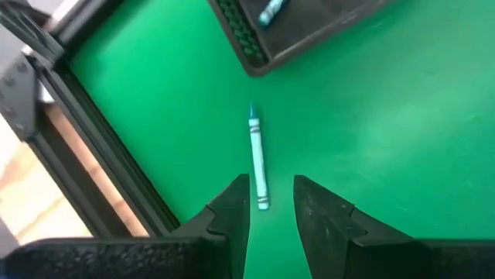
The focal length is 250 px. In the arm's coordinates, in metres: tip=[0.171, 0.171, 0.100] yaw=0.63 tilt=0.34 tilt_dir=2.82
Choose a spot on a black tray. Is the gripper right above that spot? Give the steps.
Black tray: pixel (310, 19)
Spot straight below the gripper: (287, 155)
Gap right in the image ≈ 0.018 m
Gap up in the image ≈ 0.107 m
Image right, in the arm's axes = (cos(yaw), sin(yaw)) = (cos(0.63), sin(0.63)) = (0.808, 0.589)
Image up, in the arm's axes = (-sin(yaw), cos(yaw)) = (-0.589, 0.808)
Move = gap right × image right + gap up × image up = 0.018 × (0.808, 0.589) + 0.107 × (-0.589, 0.808) = (-0.048, 0.097) m
New position = tip + move = (0.171, 0.171) + (-0.048, 0.097) = (0.123, 0.268) m
Distance to move = √((-0.048)² + 0.097²) = 0.108 m
Lined up (within 0.02 m)? 0.108 ≥ 0.02, so no
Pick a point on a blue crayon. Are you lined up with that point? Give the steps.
Blue crayon: pixel (265, 15)
Spot straight below the gripper: (287, 155)
Gap right in the image ≈ -0.017 m
Gap up in the image ≈ 0.111 m
Image right, in the arm's axes = (cos(yaw), sin(yaw)) = (cos(0.63), sin(0.63)) = (0.808, 0.589)
Image up, in the arm's axes = (-sin(yaw), cos(yaw)) = (-0.589, 0.808)
Move = gap right × image right + gap up × image up = -0.017 × (0.808, 0.589) + 0.111 × (-0.589, 0.808) = (-0.079, 0.080) m
New position = tip + move = (0.171, 0.171) + (-0.079, 0.080) = (0.092, 0.251) m
Distance to move = √((-0.079)² + 0.080²) = 0.112 m
Lined up (within 0.02 m)? 0.112 ≥ 0.02, so no
